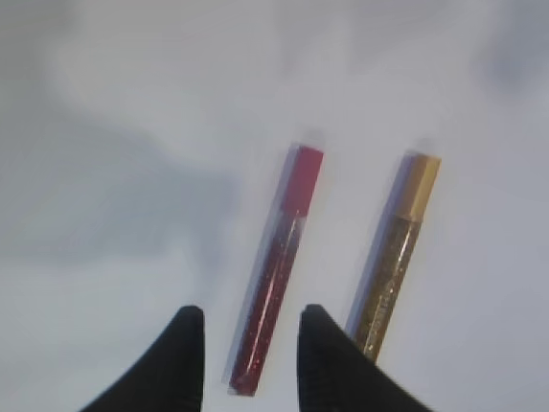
Prompt: If the red glue pen located at x=276, y=269 and the gold pen located at x=396, y=253 got mixed up and traded places, where would the gold pen located at x=396, y=253 sit relative to the red glue pen located at x=276, y=269 afterward, right or left?
A: right
B: left
Response: B: left

Prompt: Suppose the robot wants the gold pen located at x=396, y=253 dead centre in its view. Should it rotate the camera left or right?
A: left
B: right
Response: B: right

